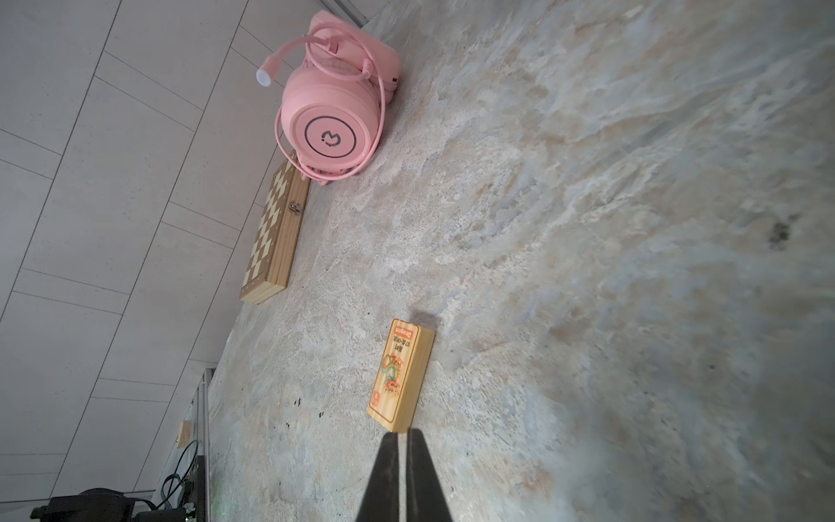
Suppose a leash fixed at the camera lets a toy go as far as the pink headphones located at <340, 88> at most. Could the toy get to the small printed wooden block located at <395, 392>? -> yes
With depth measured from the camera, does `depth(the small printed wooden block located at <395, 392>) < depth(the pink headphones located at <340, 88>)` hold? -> yes
